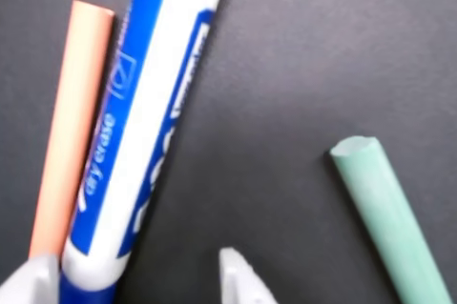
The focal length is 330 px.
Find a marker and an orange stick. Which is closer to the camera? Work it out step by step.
Marker: pixel (154, 114), depth ≈ 6.9 cm
Orange stick: pixel (72, 133), depth ≈ 8.9 cm
Compare the depths: 6.9 < 8.9
Answer: marker
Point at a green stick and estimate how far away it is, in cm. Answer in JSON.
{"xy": [387, 224], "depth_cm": 7.0}
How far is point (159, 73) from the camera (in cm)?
6.6
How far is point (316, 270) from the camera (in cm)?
8.5
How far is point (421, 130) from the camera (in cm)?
7.3
